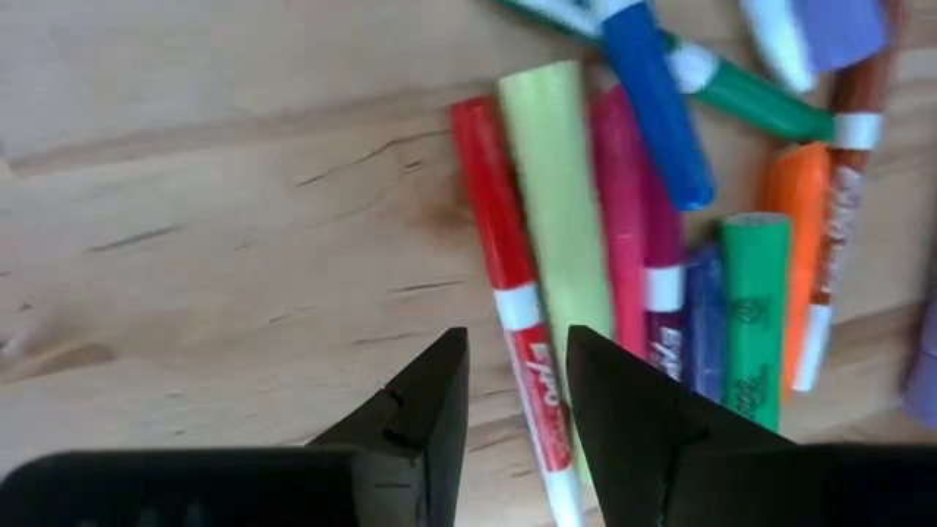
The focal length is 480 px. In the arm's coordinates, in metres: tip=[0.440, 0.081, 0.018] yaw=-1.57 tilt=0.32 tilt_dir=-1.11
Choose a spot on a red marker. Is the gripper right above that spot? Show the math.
Red marker: at (502, 278)
Where the gripper would land: (502, 321)
Offset right in the picture ≈ 0.000 m
Offset up in the picture ≈ 0.012 m
Picture right, in the arm's axes = (cos(yaw), sin(yaw)) = (cos(-1.57), sin(-1.57)) = (0.001, -1.000)
Picture up, in the arm's axes = (-sin(yaw), cos(yaw)) = (1.000, 0.001)
Move = offset right · picture right + offset up · picture up = 0.000 · (0.001, -1.000) + 0.012 · (1.000, 0.001) = (0.012, 0.000) m
New position = tip + move = (0.440, 0.081) + (0.012, 0.000) = (0.452, 0.081) m
Length of the move = √(0.012² + 0.000²) = 0.012 m
Lined up (within 0.02 m)? 0.012 < 0.02, so yes
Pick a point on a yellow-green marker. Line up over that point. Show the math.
Yellow-green marker: at (557, 191)
Where the gripper would land: (502, 321)
Offset right in the picture ≈ 0.012 m
Offset up in the picture ≈ 0.034 m
Picture right, in the arm's axes = (cos(yaw), sin(yaw)) = (cos(-1.57), sin(-1.57)) = (0.001, -1.000)
Picture up, in the arm's axes = (-sin(yaw), cos(yaw)) = (1.000, 0.001)
Move = offset right · picture right + offset up · picture up = 0.012 · (0.001, -1.000) + 0.034 · (1.000, 0.001) = (0.034, -0.012) m
New position = tip + move = (0.440, 0.081) + (0.034, -0.012) = (0.474, 0.069) m
Length of the move = √(0.034² + (-0.012)²) = 0.036 m
Lined up already (within 0.02 m)? 0.036 ≥ 0.02, so no
